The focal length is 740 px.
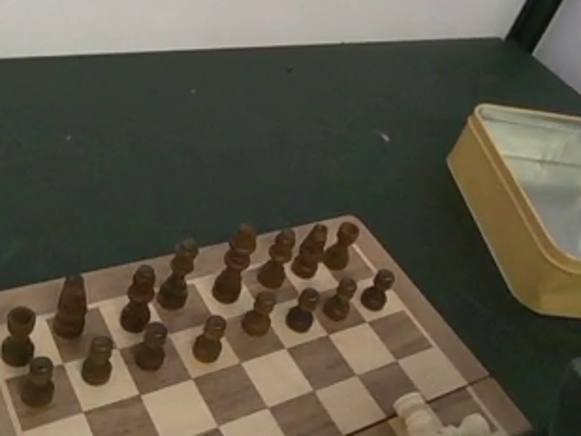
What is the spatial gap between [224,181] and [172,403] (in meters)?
0.217

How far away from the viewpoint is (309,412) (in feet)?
1.329

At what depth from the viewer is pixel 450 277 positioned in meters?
0.558

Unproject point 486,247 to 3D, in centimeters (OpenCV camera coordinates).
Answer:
(15.1, 2.1, 59.7)

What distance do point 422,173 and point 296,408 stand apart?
299 millimetres

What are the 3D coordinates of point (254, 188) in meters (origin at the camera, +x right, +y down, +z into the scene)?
(-0.028, -0.023, 0.563)

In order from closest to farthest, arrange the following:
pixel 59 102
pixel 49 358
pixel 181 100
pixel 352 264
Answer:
pixel 49 358, pixel 352 264, pixel 59 102, pixel 181 100

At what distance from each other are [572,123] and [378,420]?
39.2 cm

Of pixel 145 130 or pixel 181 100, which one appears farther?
pixel 181 100

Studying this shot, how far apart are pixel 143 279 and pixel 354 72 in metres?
0.425

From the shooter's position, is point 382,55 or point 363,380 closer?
point 363,380

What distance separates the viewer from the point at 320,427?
15.78 inches

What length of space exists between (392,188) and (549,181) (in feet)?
0.578

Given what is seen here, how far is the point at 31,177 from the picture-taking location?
499mm

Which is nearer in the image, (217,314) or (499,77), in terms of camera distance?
(217,314)

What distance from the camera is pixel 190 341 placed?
41.4 centimetres

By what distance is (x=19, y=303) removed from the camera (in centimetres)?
39.5

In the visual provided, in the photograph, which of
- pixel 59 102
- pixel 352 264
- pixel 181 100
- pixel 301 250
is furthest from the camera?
pixel 181 100

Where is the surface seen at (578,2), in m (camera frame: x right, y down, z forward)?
(0.343, -0.259, 0.899)

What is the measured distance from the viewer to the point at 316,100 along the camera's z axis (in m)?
0.684

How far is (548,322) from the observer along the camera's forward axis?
1.822 feet

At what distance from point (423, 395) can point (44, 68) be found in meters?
0.392

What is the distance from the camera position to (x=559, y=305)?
0.556 metres
